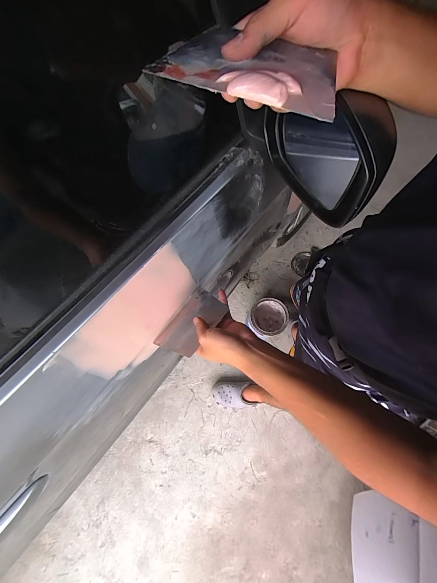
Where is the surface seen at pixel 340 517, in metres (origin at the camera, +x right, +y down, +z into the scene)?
(0.524, 0.971, 1.097)

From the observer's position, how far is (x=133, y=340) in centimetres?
42.6

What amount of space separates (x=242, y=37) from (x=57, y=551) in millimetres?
1681

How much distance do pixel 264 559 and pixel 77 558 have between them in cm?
77.1

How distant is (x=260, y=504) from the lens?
1103 mm

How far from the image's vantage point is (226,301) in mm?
483

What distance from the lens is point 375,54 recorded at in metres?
0.219

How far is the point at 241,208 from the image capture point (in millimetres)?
499

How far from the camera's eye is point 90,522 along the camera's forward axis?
108.2 centimetres

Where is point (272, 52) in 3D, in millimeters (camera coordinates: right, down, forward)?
(44, -195, 208)

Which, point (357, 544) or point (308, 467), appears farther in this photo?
point (308, 467)

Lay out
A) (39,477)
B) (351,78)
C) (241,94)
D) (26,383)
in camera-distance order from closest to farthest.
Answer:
(241,94) → (351,78) → (26,383) → (39,477)

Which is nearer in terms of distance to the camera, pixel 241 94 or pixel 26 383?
pixel 241 94

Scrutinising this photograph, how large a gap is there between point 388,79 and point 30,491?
0.721 m

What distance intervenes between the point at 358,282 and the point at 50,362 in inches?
15.96

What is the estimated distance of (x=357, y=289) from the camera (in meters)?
0.331

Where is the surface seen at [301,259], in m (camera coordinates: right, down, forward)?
(0.458, -0.179, 1.405)

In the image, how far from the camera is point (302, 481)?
3.728 feet

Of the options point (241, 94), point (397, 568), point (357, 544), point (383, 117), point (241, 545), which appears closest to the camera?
point (241, 94)

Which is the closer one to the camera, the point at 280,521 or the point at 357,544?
the point at 357,544

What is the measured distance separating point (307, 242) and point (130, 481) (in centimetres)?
146.9

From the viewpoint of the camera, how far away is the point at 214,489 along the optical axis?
111.9 cm

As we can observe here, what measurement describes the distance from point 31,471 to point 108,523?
1008 mm
